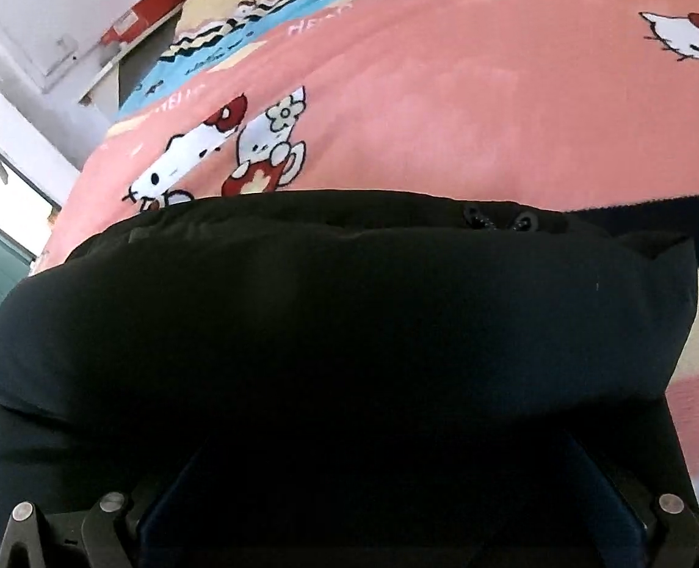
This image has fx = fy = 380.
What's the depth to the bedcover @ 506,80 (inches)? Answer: 8.4
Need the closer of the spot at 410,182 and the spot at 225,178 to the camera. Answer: spot at 410,182
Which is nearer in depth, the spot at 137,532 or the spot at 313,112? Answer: spot at 137,532
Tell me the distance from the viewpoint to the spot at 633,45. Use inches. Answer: 7.2
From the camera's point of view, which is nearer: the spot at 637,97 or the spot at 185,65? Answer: spot at 637,97
